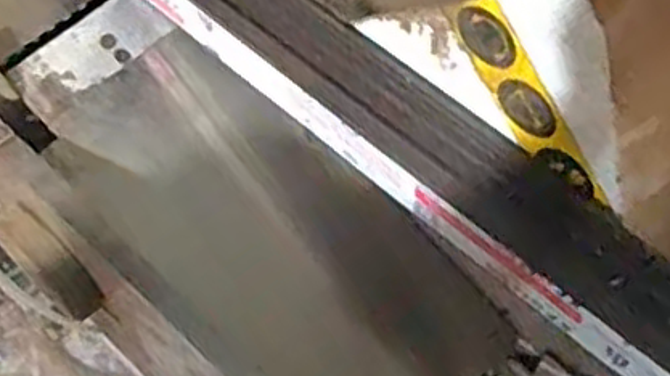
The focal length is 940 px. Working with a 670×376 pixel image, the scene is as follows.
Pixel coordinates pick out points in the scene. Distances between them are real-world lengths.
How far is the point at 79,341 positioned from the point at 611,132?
51.79 inches

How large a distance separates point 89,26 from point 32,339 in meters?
1.039

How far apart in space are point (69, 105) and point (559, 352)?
0.419 metres

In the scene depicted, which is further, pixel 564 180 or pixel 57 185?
pixel 57 185

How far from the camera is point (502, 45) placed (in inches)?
20.25

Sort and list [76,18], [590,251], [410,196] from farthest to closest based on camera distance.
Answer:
[76,18] > [410,196] > [590,251]

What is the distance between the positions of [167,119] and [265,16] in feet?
0.441

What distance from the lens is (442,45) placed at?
558 mm

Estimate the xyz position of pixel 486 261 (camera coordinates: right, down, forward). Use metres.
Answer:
(0.094, 0.046, 0.587)

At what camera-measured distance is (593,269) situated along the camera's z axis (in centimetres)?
54.6

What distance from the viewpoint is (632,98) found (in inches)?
19.35

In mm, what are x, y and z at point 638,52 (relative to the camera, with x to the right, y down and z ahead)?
(154, -69, 476)

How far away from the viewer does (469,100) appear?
0.571m

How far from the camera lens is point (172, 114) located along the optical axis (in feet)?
2.405

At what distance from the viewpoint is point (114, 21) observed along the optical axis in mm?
751

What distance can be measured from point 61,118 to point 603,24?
42.2 cm

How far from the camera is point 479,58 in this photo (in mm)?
536

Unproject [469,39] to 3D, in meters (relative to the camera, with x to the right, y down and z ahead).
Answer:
(0.076, -0.084, 0.531)

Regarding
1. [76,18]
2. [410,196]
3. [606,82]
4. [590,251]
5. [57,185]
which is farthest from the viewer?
[76,18]

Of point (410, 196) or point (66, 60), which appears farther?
point (66, 60)

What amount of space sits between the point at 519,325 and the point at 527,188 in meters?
0.213

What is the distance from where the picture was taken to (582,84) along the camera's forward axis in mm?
484
